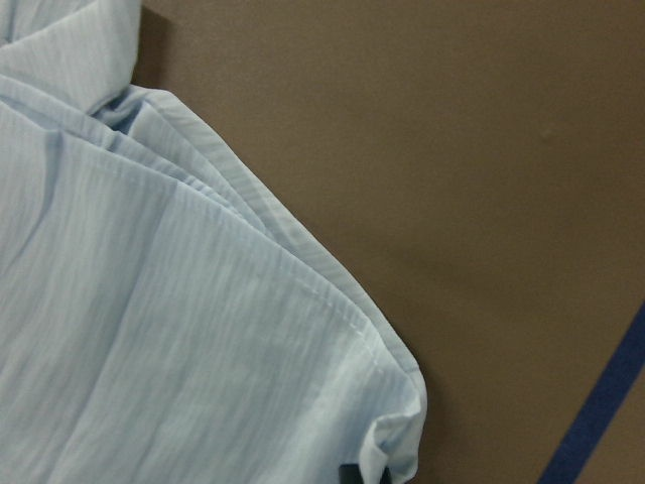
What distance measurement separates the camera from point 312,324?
173 mm

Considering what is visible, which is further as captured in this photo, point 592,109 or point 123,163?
point 123,163

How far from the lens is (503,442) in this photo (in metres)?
0.163

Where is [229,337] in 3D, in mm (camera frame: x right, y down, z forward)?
(-36, 37, 180)

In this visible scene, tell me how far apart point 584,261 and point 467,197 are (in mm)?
45

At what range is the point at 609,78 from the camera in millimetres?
164

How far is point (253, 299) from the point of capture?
0.585 ft

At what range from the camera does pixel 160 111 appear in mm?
188

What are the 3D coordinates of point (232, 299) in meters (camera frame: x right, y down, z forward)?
(-0.035, 0.023, 0.180)

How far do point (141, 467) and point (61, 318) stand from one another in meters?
0.069

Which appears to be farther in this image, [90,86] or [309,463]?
[90,86]

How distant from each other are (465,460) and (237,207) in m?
0.126

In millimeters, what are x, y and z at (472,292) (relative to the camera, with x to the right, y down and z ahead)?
(53, 19, 168)

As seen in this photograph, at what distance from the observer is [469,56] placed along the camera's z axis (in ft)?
0.568

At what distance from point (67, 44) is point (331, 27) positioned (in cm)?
11.1

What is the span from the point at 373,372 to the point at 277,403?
41 mm

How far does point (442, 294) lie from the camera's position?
0.170 metres

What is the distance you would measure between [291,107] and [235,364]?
0.103 metres

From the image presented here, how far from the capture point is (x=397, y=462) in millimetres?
149

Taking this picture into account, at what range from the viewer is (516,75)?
169 mm

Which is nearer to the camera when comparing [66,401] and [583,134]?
[583,134]
